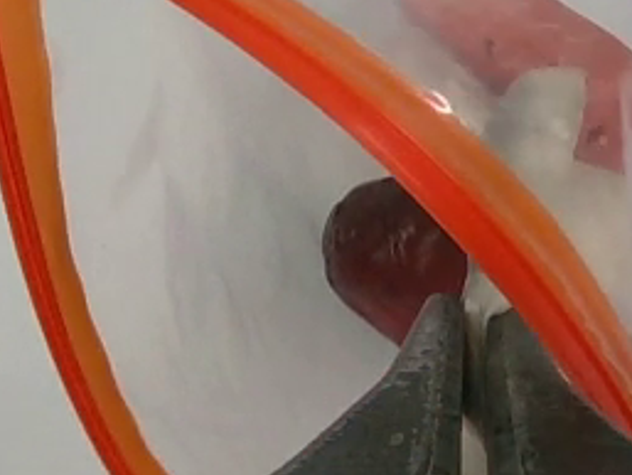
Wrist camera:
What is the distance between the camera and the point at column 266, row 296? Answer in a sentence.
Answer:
The distance between the lens and the point at column 266, row 296 is 27.7 centimeters.
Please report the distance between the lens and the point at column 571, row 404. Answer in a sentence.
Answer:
As far as I can tell, the point at column 571, row 404 is 9.9 centimeters from the camera.
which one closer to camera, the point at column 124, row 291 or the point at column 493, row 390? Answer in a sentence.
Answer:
The point at column 124, row 291 and the point at column 493, row 390 differ in depth, and the closer of them is the point at column 493, row 390.
